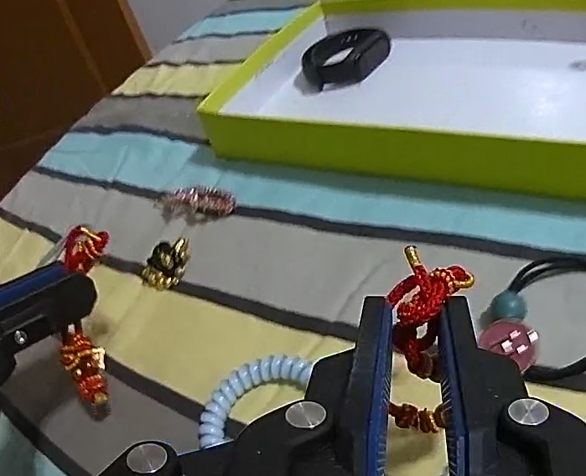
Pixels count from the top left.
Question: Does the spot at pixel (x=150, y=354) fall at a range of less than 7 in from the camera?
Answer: No.

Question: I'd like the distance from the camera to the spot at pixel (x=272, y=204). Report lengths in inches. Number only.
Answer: 10.4

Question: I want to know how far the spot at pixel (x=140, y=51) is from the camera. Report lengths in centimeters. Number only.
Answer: 107.9

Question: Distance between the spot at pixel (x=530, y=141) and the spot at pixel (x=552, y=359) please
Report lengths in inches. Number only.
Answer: 3.4

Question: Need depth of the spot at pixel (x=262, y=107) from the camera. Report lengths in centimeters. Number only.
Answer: 33.4

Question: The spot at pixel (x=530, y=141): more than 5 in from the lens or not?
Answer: Yes.

